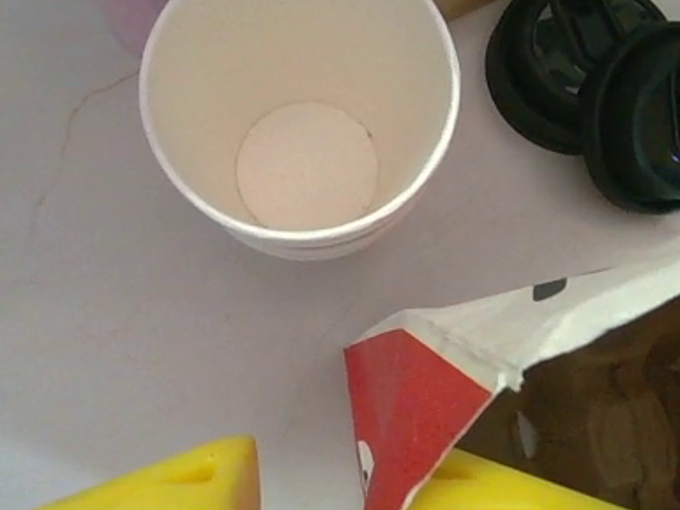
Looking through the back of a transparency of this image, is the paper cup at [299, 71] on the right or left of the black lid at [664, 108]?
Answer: right
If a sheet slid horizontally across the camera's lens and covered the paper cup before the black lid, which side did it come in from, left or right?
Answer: left
